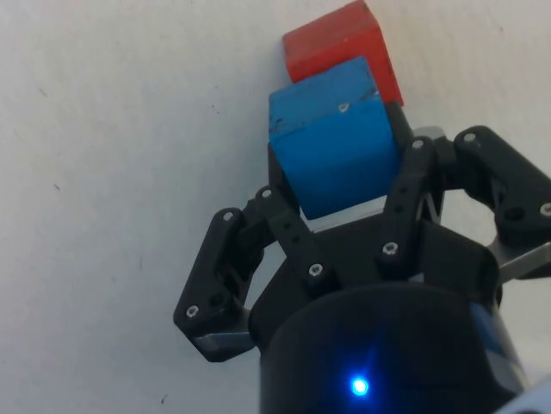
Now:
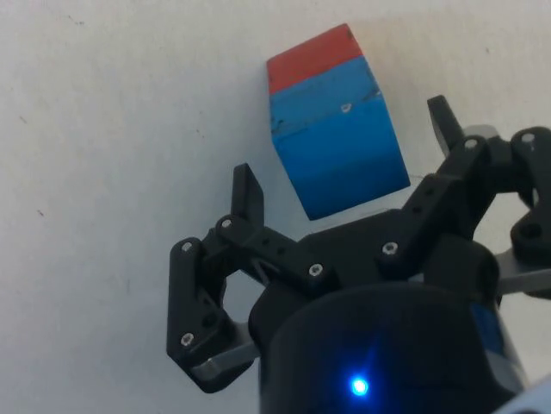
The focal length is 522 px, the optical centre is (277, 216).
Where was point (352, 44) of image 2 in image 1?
[369, 15]
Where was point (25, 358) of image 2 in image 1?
[36, 337]
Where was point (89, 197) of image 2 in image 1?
[106, 173]
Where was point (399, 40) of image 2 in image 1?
[415, 17]
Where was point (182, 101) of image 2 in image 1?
[199, 75]
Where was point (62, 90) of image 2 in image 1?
[82, 62]
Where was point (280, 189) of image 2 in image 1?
hidden
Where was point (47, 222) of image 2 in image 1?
[63, 197]
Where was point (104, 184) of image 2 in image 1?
[120, 159]
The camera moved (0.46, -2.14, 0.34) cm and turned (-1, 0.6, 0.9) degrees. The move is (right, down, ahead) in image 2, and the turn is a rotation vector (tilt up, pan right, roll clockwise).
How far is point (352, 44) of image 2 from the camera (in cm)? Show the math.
Same point in image 1: (369, 15)
Lens distortion: small
With the camera's turn undone = (369, 15) rotated by (1, -0.6, -0.9) degrees = (361, 3)
Parallax in y = 3 − 44 = -41 px
Pixels from centre = 3 − 216 = -213 px
Depth = (focal length × move down − pixels from centre × move ahead) ÷ parallax = (522 × (-2.14) − (-213) × 0.34) ÷ (-41) = (-1117.08 − (-72.42)) ÷ (-41) = -1044.66 ÷ (-41) = 25.5 cm
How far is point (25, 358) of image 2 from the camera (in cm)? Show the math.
Same point in image 1: (36, 337)
Lens distortion: small
With the camera's turn undone = (36, 337) rotated by (1, -0.6, -0.9) degrees = (32, 332)
Parallax in y = 332 − 358 = -26 px
Pixels from centre = 332 − 216 = 116 px
Depth = (focal length × move down − pixels from centre × move ahead) ÷ parallax = (522 × (-2.14) − 116 × 0.34) ÷ (-26) = (-1117.08 − 39.44) ÷ (-26) = -1156.52 ÷ (-26) = 44.5 cm
